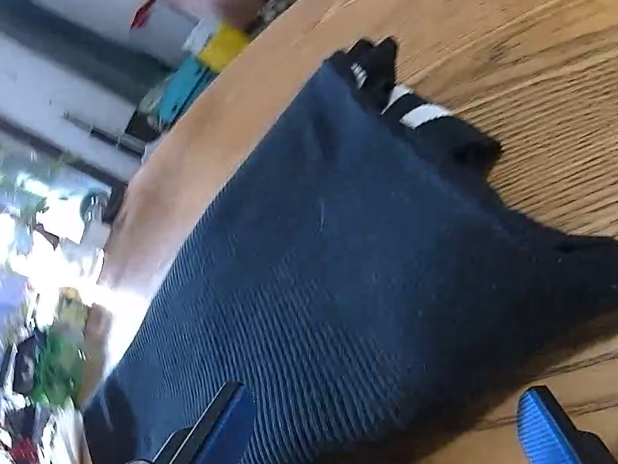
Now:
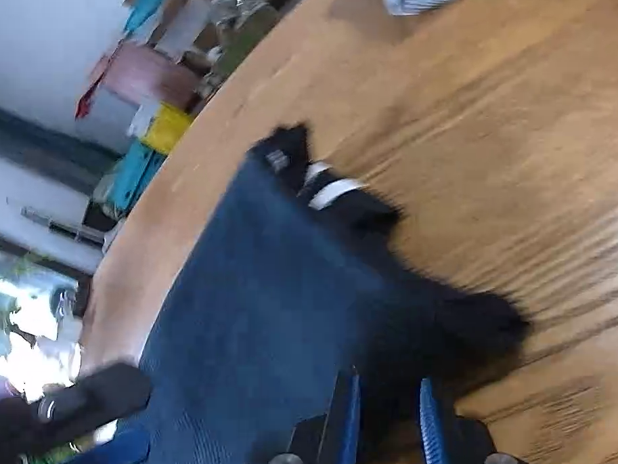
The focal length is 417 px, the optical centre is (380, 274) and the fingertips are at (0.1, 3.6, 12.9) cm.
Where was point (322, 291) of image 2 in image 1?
[404, 218]
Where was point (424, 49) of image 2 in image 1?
out of view
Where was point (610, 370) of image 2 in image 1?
out of view
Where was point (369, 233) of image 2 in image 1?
[467, 164]
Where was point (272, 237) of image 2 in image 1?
[347, 153]
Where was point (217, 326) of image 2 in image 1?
[265, 245]
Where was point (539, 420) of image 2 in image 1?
out of view
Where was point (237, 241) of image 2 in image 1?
[302, 155]
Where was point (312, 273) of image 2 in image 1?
[394, 197]
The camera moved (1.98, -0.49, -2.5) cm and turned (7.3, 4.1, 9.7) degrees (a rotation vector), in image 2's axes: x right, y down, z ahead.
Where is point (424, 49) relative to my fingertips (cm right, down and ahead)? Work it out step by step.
In image 1: out of view, so can't triangulate
Estimated depth ≈ 23.6 cm
Right of the camera ≈ 2.8 cm
Down from the camera ≈ -14.3 cm
Offset = (right, down, depth) - fingertips = (2.8, -14.3, 23.6) - (0.1, 3.6, 12.9) = (2.7, -17.9, 10.7) cm
If I closed now, would that point be between the fingertips? no
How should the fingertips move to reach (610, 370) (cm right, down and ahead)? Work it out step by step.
In image 1: out of view, so can't triangulate
Estimated depth ≈ 11.4 cm
Right of the camera ≈ 7.2 cm
Down from the camera ≈ 3.0 cm
Offset = (right, down, depth) - fingertips = (7.2, 3.0, 11.4) - (0.1, 3.6, 12.9) = (7.1, -0.6, -1.5) cm
If I closed now, would that point be between the fingertips? no
